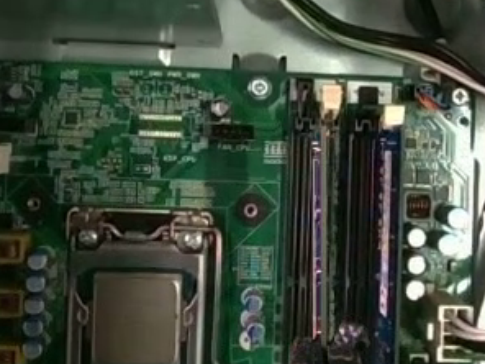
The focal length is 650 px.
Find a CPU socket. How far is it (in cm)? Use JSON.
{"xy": [143, 266], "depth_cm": 22.1}
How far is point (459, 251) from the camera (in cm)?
22.8
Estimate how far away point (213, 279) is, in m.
0.23
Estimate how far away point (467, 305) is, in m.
0.21
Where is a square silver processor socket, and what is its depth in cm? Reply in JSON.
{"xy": [135, 309], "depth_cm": 21.9}
